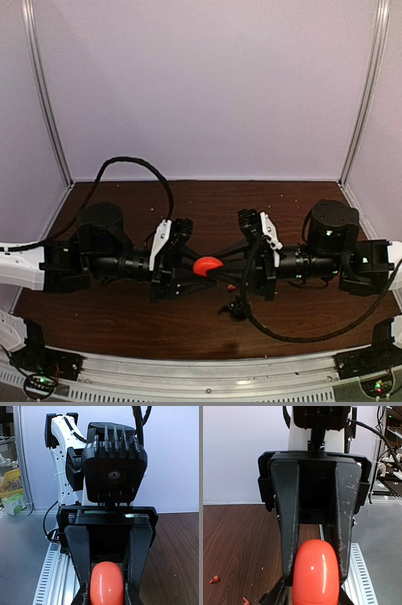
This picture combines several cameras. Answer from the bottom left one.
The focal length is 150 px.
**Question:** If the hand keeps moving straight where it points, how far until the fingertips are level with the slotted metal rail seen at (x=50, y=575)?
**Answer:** 22.5 centimeters

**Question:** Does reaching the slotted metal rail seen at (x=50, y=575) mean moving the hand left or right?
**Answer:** left

